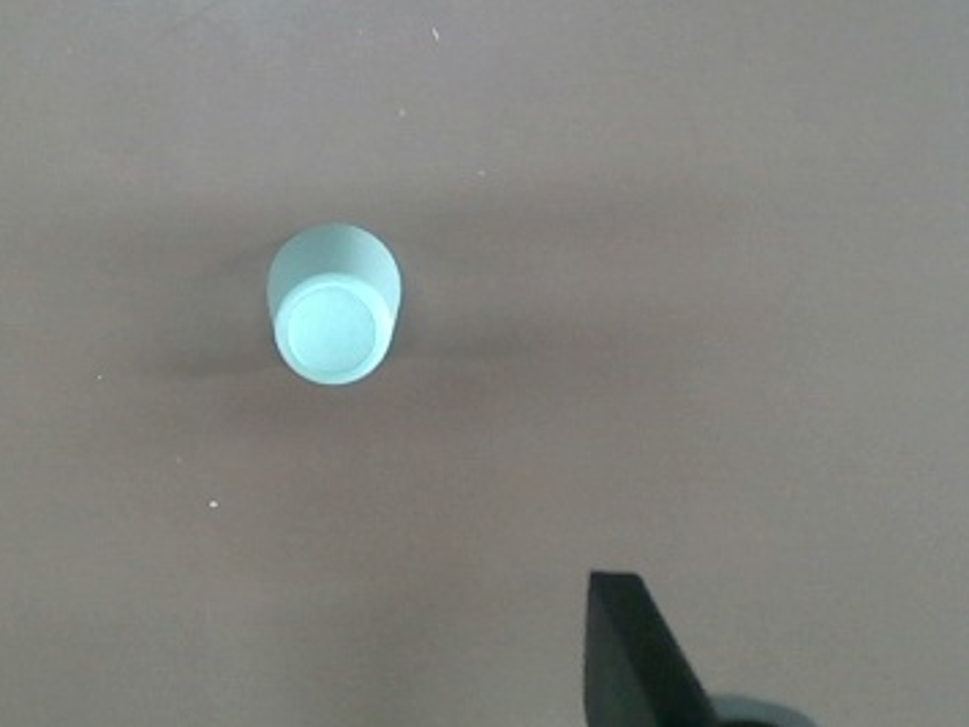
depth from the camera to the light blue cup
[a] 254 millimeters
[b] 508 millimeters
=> b
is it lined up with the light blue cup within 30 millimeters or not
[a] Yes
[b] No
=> a
